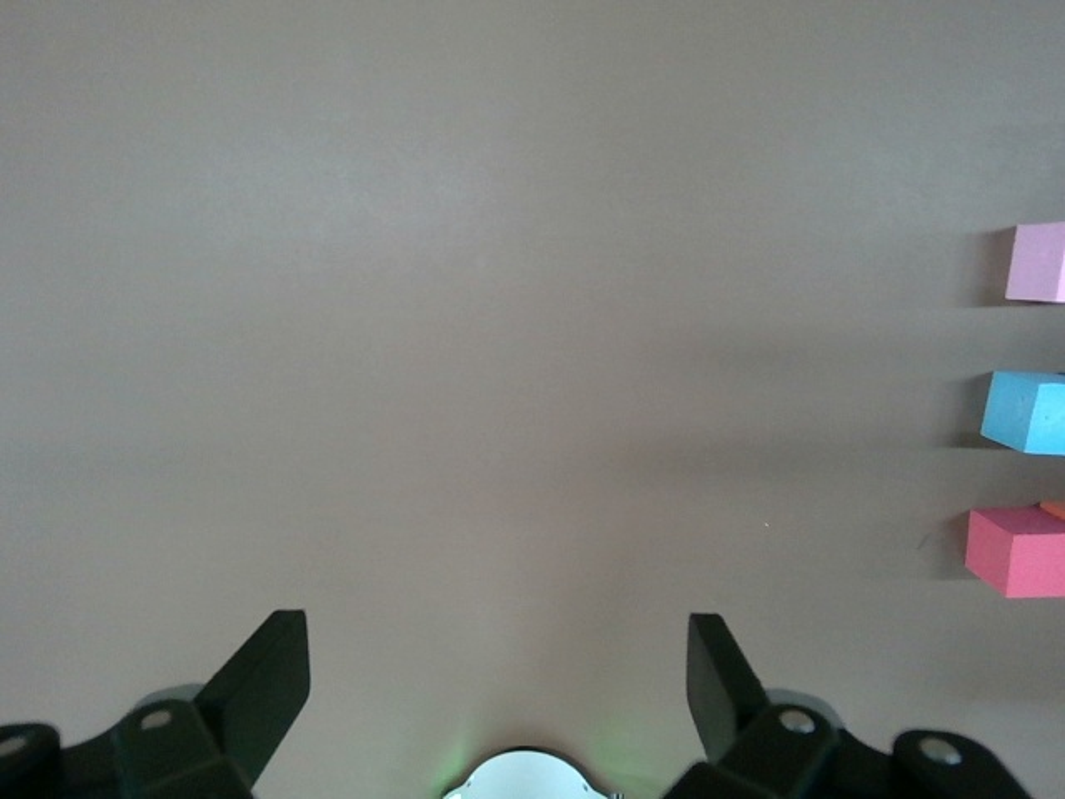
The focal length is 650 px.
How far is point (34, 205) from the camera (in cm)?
58.8
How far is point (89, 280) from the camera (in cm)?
60.1
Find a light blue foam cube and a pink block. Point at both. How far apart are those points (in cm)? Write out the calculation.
Light blue foam cube: pixel (1025, 400), depth: about 53.3 cm
Pink block: pixel (1015, 553), depth: about 55.2 cm
Difference across the image: about 13.2 cm
Depth difference = 55.2 - 53.3 = 1.9 cm
Distance = sqrt(difference across the image^2 + depth difference^2) = sqrt(13.2^2 + 1.9^2) = 13.3 cm
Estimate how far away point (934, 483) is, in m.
0.61
